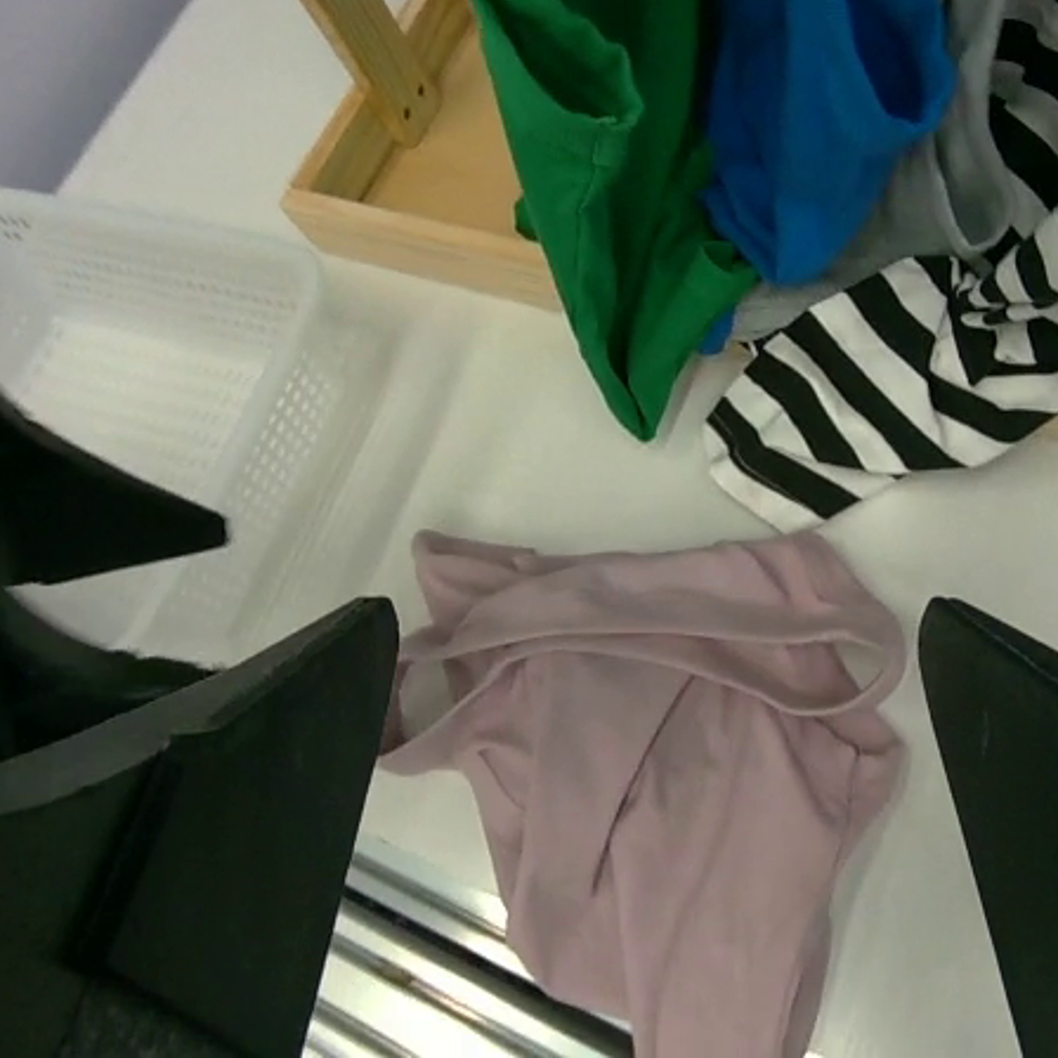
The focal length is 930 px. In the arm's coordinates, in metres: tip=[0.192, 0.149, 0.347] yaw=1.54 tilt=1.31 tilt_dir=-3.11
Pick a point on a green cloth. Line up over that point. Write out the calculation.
Green cloth: pixel (570, 100)
Spot straight below the gripper: (825, 816)
Offset right in the picture ≈ -0.058 m
Offset up in the picture ≈ 0.237 m
Picture right, in the arm's axes = (cos(yaw), sin(yaw)) = (cos(1.54), sin(1.54)) = (0.031, 1.000)
Picture up, in the arm's axes = (-sin(yaw), cos(yaw)) = (-1.000, 0.031)
Move = offset right × picture right + offset up × picture up = -0.058 × (0.031, 1.000) + 0.237 × (-1.000, 0.031) = (-0.239, -0.051) m
Target = tip + move = (0.192, 0.149) + (-0.239, -0.051) = (-0.047, 0.098) m
Length of the move = √((-0.239)² + (-0.051)²) = 0.244 m
Lined up before moving (within 0.02 m)? 0.244 ≥ 0.02, so no
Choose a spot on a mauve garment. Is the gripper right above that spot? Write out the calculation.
Mauve garment: pixel (664, 738)
Spot straight below the gripper: (825, 816)
Offset right in the picture ≈ -0.070 m
Offset up in the picture ≈ 0.035 m
Picture right, in the arm's axes = (cos(yaw), sin(yaw)) = (cos(1.54), sin(1.54)) = (0.031, 1.000)
Picture up, in the arm's axes = (-sin(yaw), cos(yaw)) = (-1.000, 0.031)
Move = offset right × picture right + offset up × picture up = -0.070 × (0.031, 1.000) + 0.035 × (-1.000, 0.031) = (-0.037, -0.069) m
Target = tip + move = (0.192, 0.149) + (-0.037, -0.069) = (0.155, 0.080) m
Length of the move = √((-0.037)² + (-0.069)²) = 0.078 m
Lined up (within 0.02 m)? 0.078 ≥ 0.02, so no
